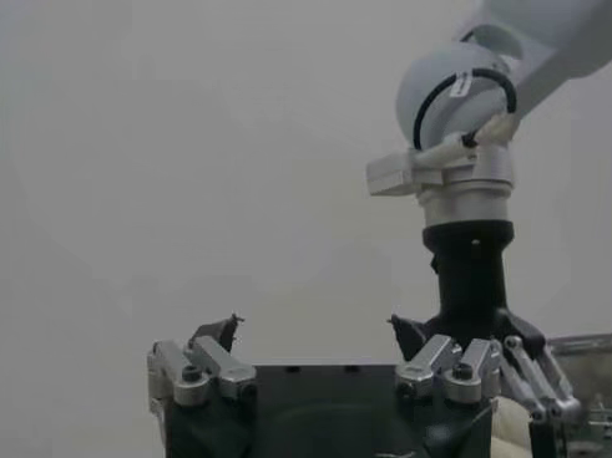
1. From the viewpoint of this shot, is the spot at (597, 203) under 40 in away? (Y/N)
Y
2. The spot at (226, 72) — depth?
approximately 23.2 in
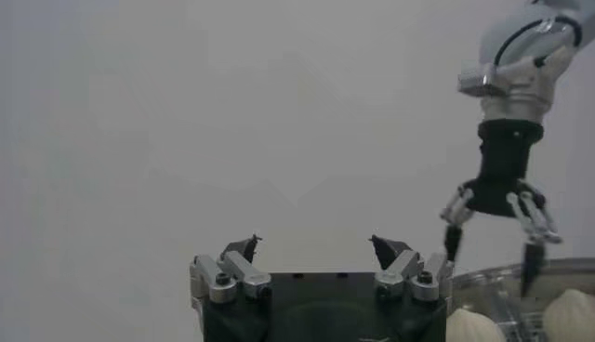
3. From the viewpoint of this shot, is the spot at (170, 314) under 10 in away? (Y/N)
N
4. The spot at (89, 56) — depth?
approximately 22.0 in
